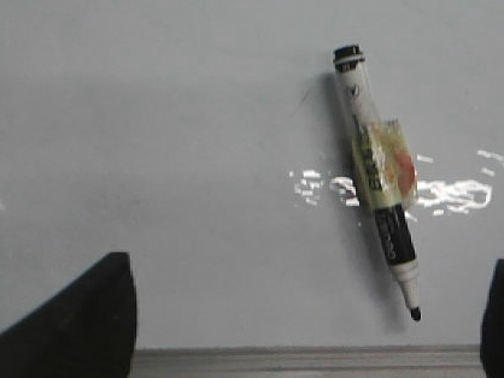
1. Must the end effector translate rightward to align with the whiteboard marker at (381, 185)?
yes
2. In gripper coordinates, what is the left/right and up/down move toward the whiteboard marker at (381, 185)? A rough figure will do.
right by 3 centimetres and down by 5 centimetres
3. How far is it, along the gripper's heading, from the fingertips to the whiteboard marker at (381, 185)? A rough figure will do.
approx. 15 centimetres
